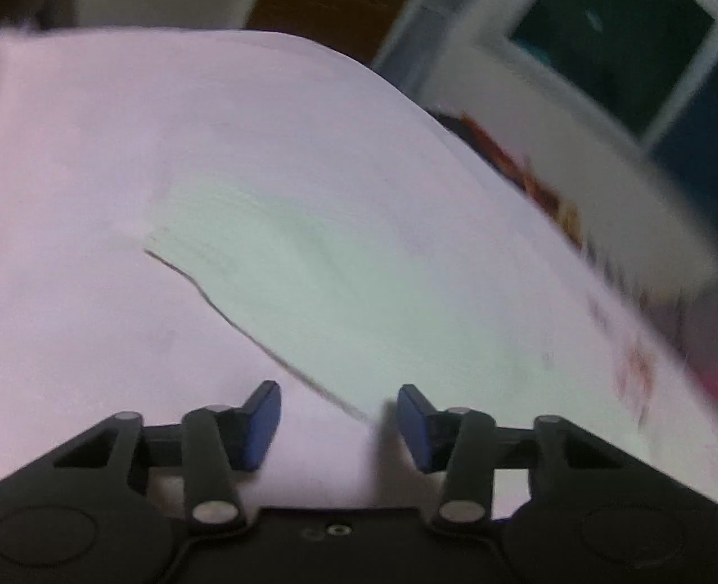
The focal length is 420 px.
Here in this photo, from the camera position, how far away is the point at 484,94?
1.64 m

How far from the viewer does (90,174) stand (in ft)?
0.57

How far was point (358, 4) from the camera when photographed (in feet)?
5.33

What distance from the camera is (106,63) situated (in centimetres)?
23.8

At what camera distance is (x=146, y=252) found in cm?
16.8

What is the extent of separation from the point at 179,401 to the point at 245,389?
27 mm

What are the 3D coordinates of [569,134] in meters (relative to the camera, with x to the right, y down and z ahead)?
(0.925, -0.683, 1.565)

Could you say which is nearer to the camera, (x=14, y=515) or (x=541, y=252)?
(x=14, y=515)

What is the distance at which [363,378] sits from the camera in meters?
0.19

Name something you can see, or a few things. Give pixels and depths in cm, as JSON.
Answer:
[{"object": "cloth", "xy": [351, 277], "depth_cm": 22.7}]

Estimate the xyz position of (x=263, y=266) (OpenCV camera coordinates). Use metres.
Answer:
(-0.046, -0.012, 0.198)

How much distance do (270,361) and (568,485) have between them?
0.13 m

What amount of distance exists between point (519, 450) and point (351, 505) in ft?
0.25

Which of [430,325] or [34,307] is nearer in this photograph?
[34,307]

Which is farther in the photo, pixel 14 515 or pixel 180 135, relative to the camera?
pixel 180 135

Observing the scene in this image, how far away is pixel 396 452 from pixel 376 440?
1.0cm

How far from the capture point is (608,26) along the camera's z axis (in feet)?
4.26

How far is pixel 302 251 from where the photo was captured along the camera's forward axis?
219mm
